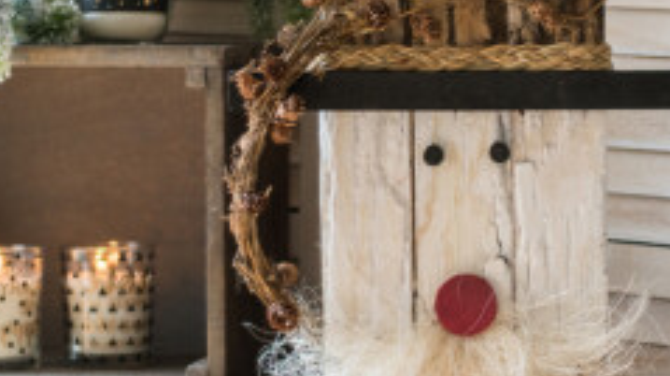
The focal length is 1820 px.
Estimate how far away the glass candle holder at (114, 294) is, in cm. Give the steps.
Edges: (110, 241), (110, 362)
Actual size ≈ 13.9 cm
Size in the image = 362 - 241 = 121 px
Depth = focal length · actual size / size in the image = 1820 · 13.9 / 121 = 209.1 cm
